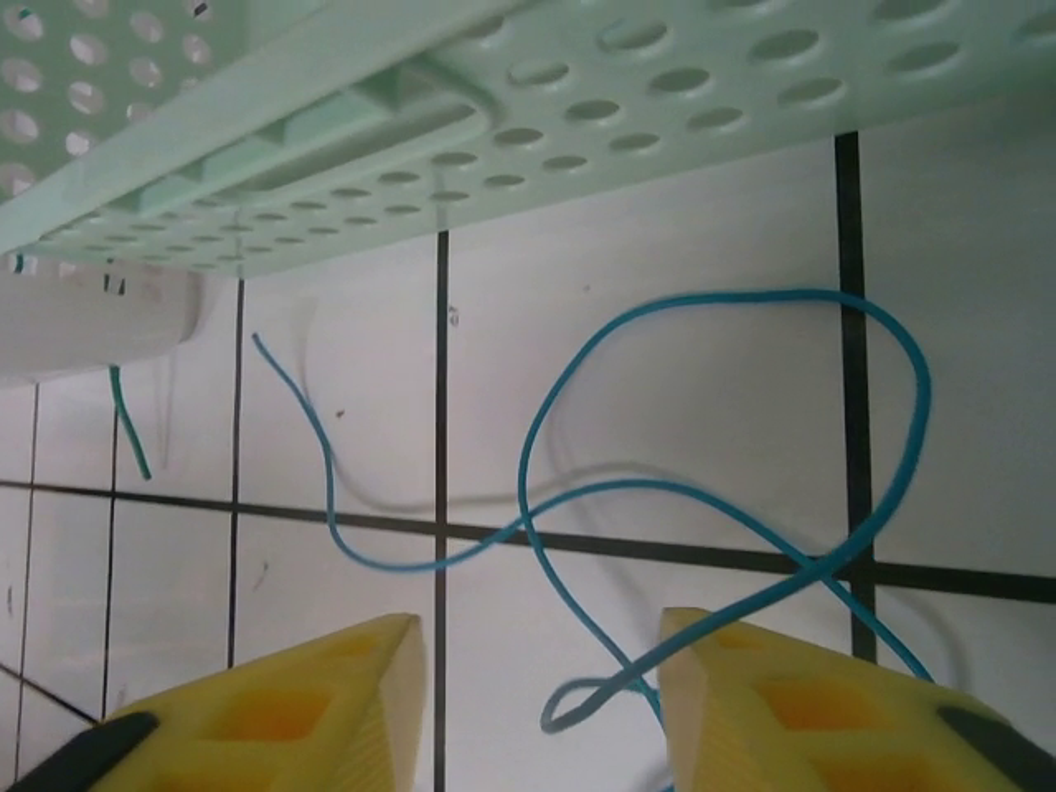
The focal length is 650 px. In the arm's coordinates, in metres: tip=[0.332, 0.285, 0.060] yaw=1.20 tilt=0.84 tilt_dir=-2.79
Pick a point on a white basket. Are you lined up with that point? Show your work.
White basket: at (71, 317)
Where the gripper would land if lowered straight down: (682, 596)
Error right in the picture ≈ -0.178 m
Error up in the picture ≈ 0.079 m
Picture right, in the arm's axes = (cos(yaw), sin(yaw)) = (cos(1.20), sin(1.20)) = (0.362, 0.932)
Picture up, in the arm's axes = (-sin(yaw), cos(yaw)) = (-0.932, 0.362)
Move = error right · picture right + error up · picture up = -0.178 · (0.362, 0.932) + 0.079 · (-0.932, 0.362) = (-0.138, -0.137) m
Goal = tip + move = (0.332, 0.285) + (-0.138, -0.137) = (0.194, 0.148) m
Length of the move = √((-0.138)² + (-0.137)²) = 0.194 m
Lined up (within 0.02 m)? 0.194 ≥ 0.02, so no
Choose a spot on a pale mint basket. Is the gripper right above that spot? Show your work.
Pale mint basket: at (393, 157)
Where the gripper would land if lowered straight down: (682, 596)
Error right in the picture ≈ -0.024 m
Error up in the picture ≈ 0.080 m
Picture right, in the arm's axes = (cos(yaw), sin(yaw)) = (cos(1.20), sin(1.20)) = (0.362, 0.932)
Picture up, in the arm's axes = (-sin(yaw), cos(yaw)) = (-0.932, 0.362)
Move = error right · picture right + error up · picture up = -0.024 · (0.362, 0.932) + 0.080 · (-0.932, 0.362) = (-0.083, 0.007) m
Goal = tip + move = (0.332, 0.285) + (-0.083, 0.007) = (0.249, 0.292) m
Length of the move = √((-0.083)² + 0.007²) = 0.083 m
Lined up (within 0.02 m)? 0.083 ≥ 0.02, so no
